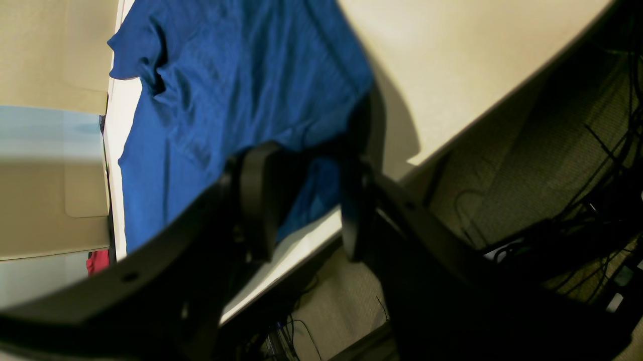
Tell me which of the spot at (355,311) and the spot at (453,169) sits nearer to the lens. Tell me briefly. Going with the spot at (453,169).
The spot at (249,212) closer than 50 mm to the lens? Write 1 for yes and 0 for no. 0
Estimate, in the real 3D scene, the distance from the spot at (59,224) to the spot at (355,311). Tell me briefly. Looks like 978 mm.
